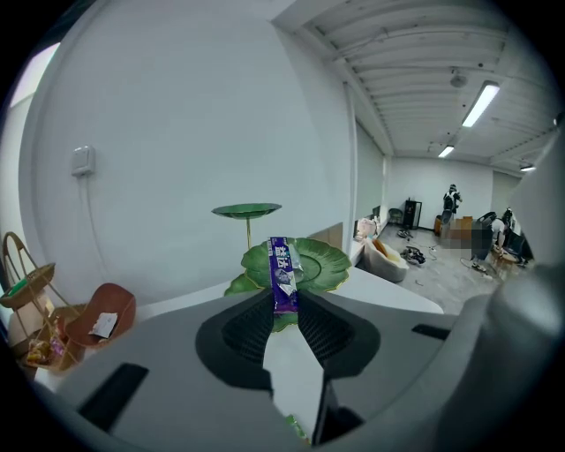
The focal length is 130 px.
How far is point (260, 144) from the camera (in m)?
0.59
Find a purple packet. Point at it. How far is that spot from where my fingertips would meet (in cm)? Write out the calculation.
Where the fingertips would meet: at (293, 284), depth ≈ 11.0 cm
Purple packet: at (283, 282), depth ≈ 11.2 cm
Forward = object depth - fingertip depth = 11.2 - 11.0 = 0.2 cm
Right of the fingertips ≈ -0.9 cm
Down from the fingertips ≈ -0.2 cm
Distance = √(forward² + right² + down²) = √(0.2² + (-0.9)² + (-0.2)²) = 0.9 cm
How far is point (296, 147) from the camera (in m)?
0.76
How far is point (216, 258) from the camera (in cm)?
54.3
